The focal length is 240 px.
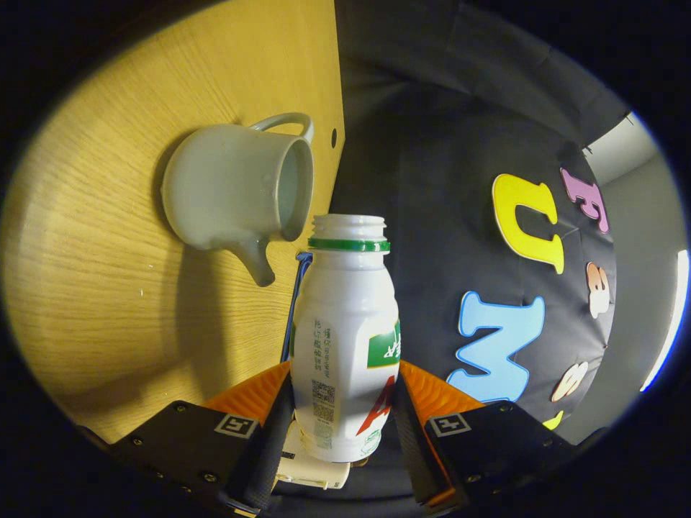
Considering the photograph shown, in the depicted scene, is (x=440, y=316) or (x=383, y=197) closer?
(x=440, y=316)

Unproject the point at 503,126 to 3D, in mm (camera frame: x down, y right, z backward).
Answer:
(-499, 520, -495)

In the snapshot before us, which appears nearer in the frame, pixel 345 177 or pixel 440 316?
pixel 440 316

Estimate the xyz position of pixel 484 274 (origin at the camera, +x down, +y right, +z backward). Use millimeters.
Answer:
(40, 333, -479)

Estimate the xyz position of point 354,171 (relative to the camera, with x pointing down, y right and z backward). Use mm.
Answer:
(-270, 25, -583)

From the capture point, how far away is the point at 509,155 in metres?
0.52

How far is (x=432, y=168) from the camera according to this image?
1.821ft

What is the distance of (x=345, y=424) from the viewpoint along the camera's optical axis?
8.8 centimetres

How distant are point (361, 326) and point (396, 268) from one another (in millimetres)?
439

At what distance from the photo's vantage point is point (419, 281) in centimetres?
49.7

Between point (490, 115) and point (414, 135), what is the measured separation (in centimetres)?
31.0

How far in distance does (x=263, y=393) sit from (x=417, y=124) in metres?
0.72

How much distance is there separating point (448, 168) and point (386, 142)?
0.19 m

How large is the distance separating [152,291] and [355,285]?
13.2cm

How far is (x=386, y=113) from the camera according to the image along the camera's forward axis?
52.9 cm

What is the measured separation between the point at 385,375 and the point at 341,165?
1.993 feet

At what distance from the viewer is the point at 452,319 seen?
18.31 inches

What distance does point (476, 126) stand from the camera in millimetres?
515

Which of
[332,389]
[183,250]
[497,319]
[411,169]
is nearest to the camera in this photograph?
[332,389]

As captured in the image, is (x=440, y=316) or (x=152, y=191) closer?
(x=152, y=191)

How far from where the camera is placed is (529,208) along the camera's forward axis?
1.651ft

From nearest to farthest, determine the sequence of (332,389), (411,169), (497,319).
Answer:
1. (332,389)
2. (497,319)
3. (411,169)

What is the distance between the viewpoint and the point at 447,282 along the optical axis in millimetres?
487
